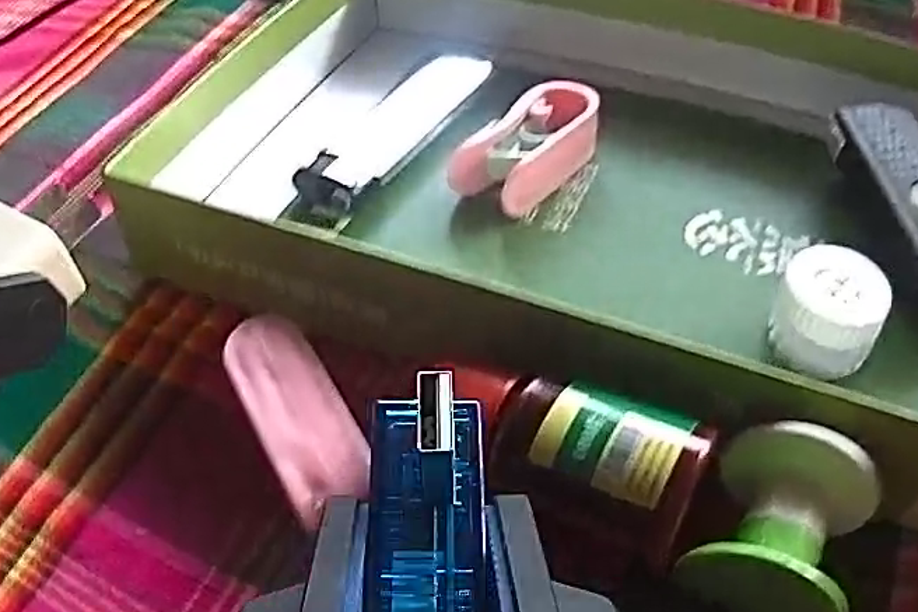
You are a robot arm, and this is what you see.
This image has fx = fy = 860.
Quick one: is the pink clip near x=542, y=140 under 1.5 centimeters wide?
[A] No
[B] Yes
A
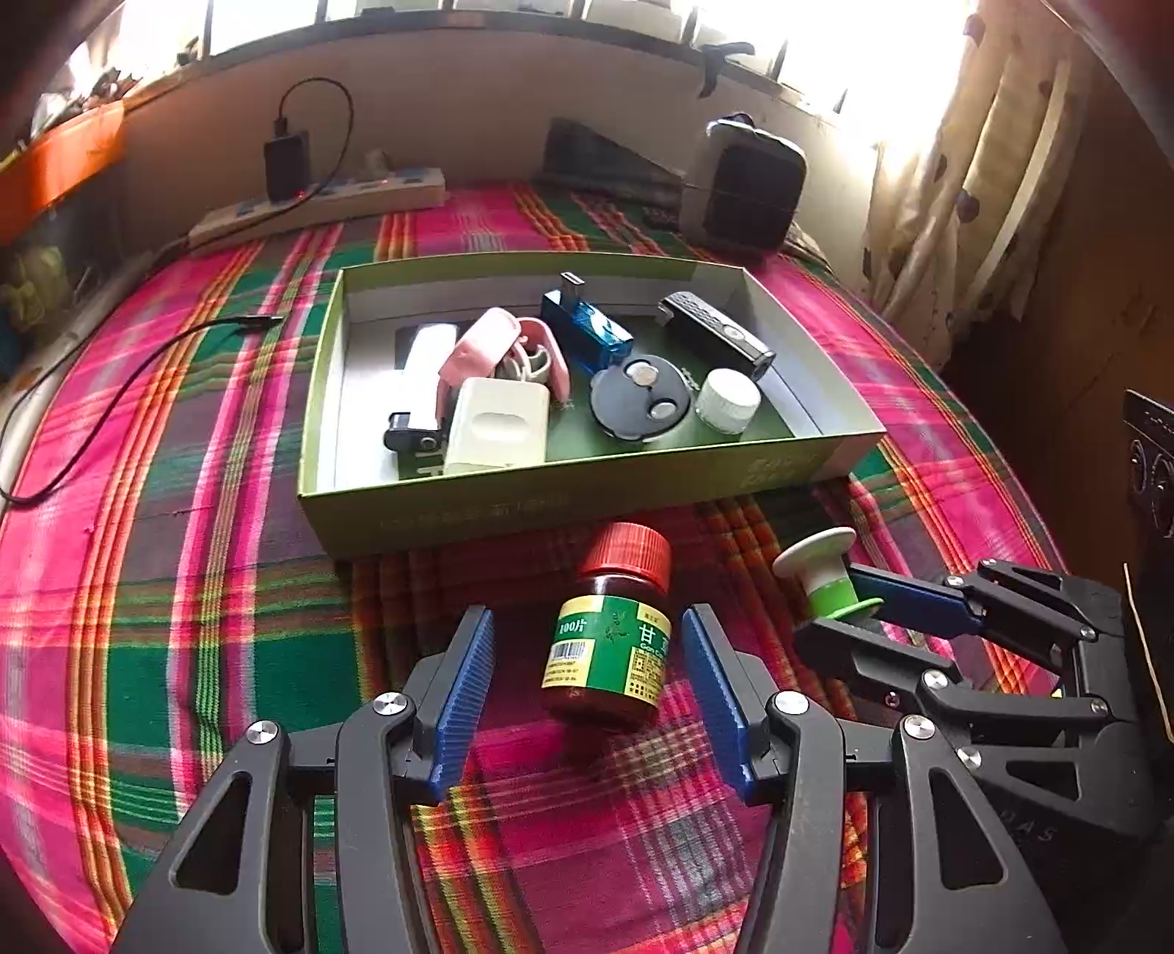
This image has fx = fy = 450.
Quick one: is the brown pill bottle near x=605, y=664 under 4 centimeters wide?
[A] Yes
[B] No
A
